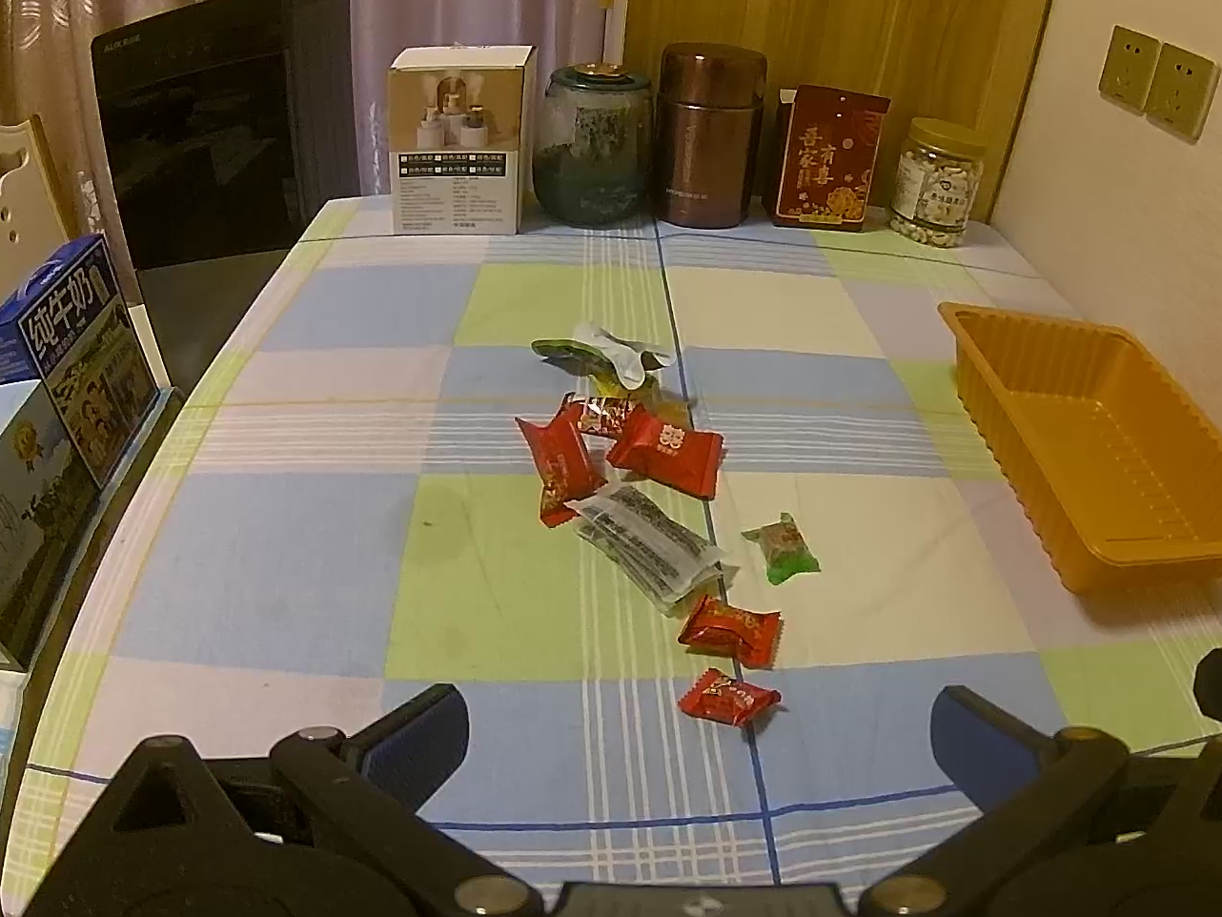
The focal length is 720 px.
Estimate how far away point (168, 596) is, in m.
0.325
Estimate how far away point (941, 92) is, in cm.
72.2
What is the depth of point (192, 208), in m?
0.725
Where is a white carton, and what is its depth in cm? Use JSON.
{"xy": [460, 145], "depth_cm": 59.2}
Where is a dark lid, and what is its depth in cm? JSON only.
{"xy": [596, 76], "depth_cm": 60.4}
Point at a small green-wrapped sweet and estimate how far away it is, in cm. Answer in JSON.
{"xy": [783, 547], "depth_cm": 39.5}
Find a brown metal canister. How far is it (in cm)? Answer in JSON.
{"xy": [711, 140], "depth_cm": 65.7}
